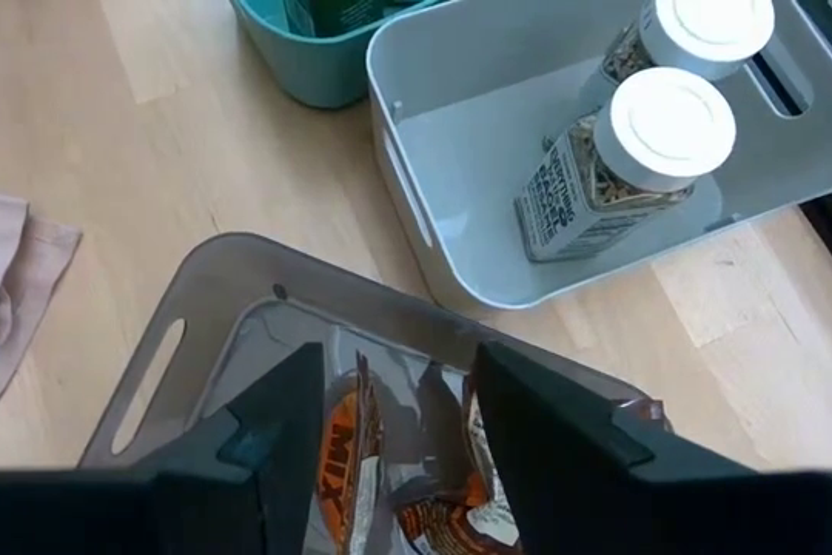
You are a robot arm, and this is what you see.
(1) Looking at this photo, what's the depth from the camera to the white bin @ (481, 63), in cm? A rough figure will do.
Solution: Estimated at 27 cm.
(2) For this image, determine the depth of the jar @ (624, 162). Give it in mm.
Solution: About 178 mm from the camera.
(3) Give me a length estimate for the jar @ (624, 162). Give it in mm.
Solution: I'd guess 110 mm.
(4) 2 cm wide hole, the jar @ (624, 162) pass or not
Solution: No.
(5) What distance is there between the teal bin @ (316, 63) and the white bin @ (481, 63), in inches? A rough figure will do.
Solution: The distance is about 4 in.
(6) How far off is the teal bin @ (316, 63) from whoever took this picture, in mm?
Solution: Approximately 241 mm.
